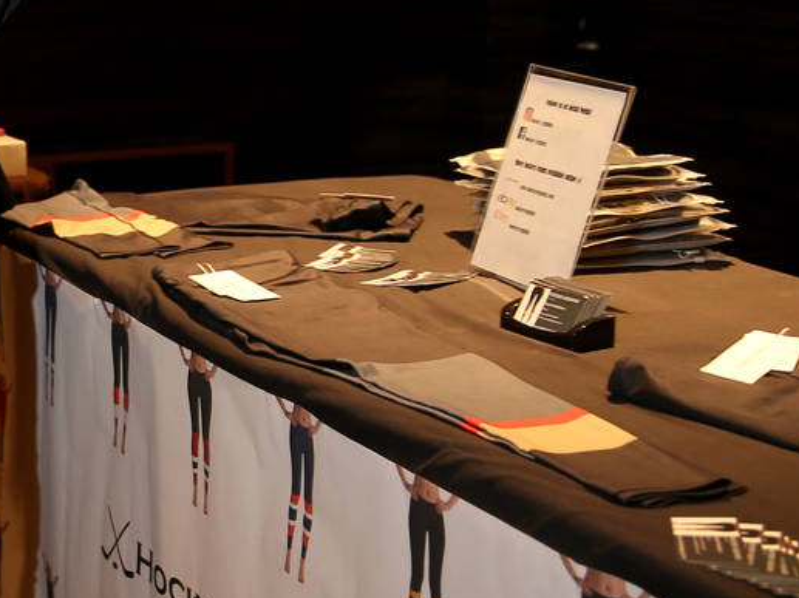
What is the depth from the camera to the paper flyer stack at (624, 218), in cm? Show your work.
Opposite edges: (451, 160), (731, 234)
Actual span across the line of sight ~ 36.5 cm
Span in the image = sqrt((731 - 451)**2 + (234 - 160)**2) = 290 px
Focal length ~ 1780 px
Depth = focal length * actual span / span in the image = 1780 * 36.5 / 290 = 224.0 cm
